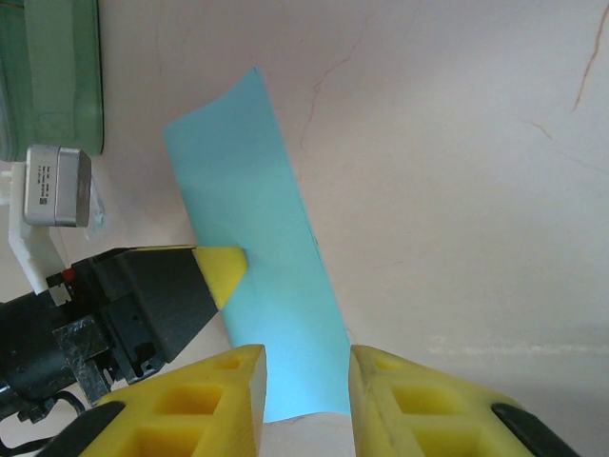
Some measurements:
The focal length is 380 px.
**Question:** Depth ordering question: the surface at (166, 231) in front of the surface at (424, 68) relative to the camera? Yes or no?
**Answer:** No

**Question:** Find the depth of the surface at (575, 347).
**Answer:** Approximately 11.9 centimetres

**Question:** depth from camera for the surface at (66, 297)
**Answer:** Approximately 18.1 centimetres

